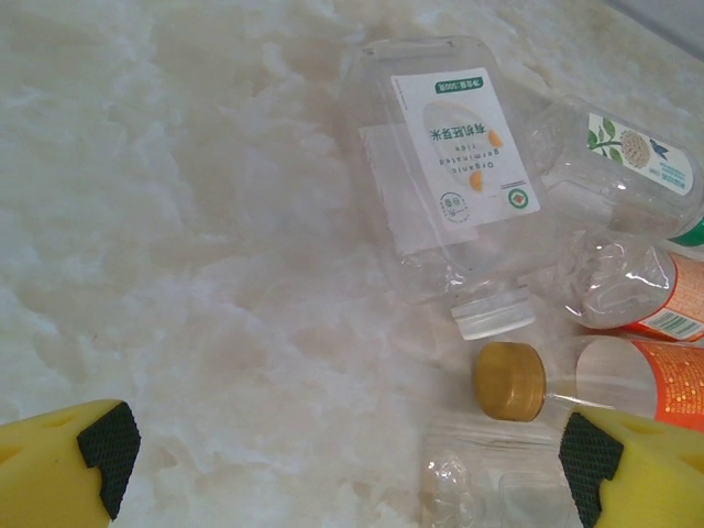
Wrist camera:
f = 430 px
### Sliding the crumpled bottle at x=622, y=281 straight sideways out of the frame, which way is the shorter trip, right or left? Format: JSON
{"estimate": "right"}

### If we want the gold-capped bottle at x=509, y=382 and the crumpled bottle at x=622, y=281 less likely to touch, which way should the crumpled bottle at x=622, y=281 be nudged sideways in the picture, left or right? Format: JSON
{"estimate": "right"}

